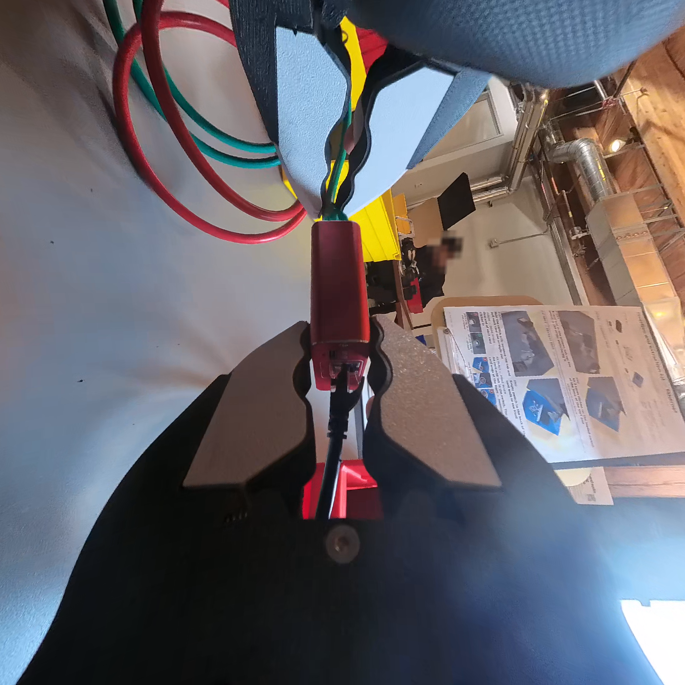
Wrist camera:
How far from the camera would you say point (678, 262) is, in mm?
3023 mm.
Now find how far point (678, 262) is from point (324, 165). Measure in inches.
182.4 in.
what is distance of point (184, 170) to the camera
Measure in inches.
7.2 in.
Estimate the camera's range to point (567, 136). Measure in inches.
158.5 in.
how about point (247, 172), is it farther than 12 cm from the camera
Yes.
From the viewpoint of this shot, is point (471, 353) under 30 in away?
Yes.
